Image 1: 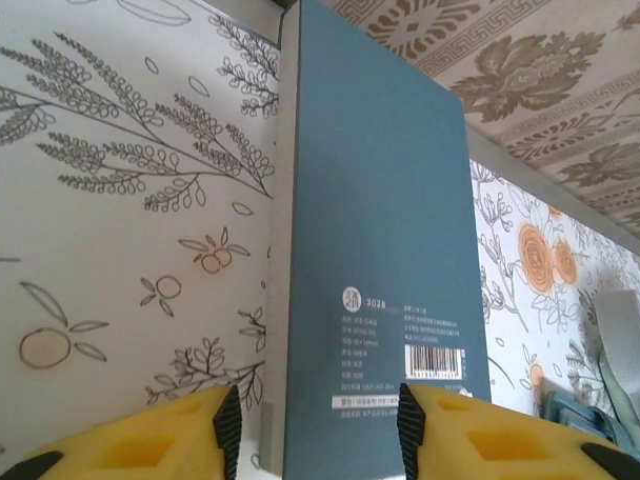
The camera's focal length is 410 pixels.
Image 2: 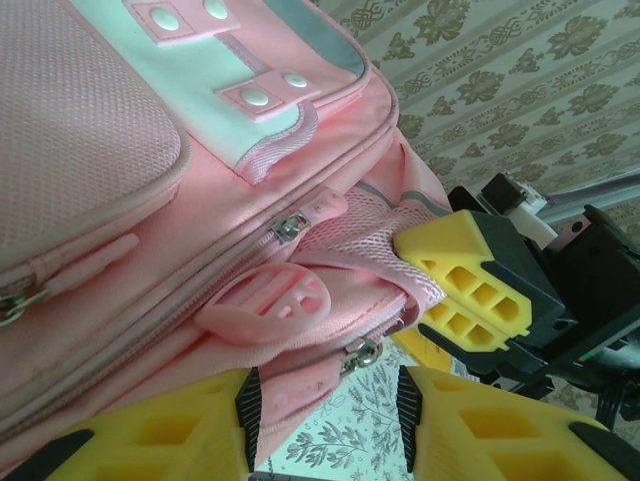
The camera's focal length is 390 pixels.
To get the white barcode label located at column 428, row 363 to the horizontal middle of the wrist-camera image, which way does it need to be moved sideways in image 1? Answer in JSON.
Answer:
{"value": "left"}
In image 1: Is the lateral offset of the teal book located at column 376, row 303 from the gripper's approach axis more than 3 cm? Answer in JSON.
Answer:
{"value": false}
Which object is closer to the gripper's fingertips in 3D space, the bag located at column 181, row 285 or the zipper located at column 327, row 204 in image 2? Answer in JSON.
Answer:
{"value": "bag"}
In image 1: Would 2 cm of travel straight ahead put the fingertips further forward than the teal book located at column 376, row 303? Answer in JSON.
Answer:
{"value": false}
